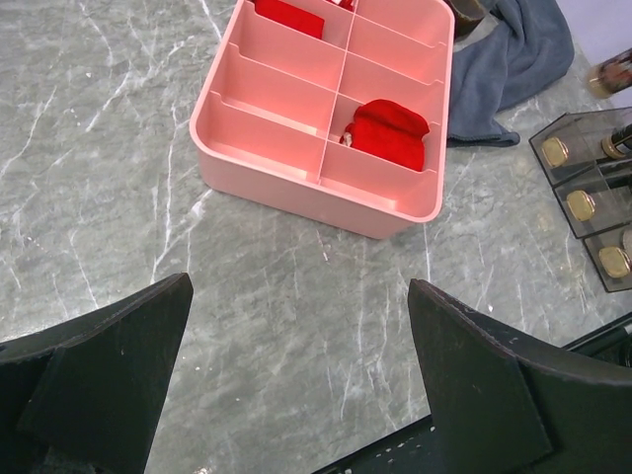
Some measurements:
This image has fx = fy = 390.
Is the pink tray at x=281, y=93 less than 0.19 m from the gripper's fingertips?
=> No
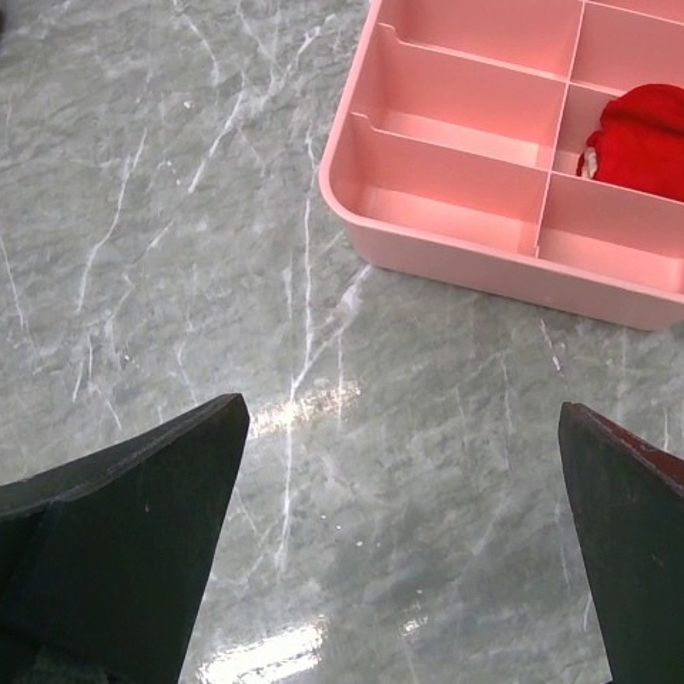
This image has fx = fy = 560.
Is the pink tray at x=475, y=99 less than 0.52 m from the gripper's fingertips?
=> Yes
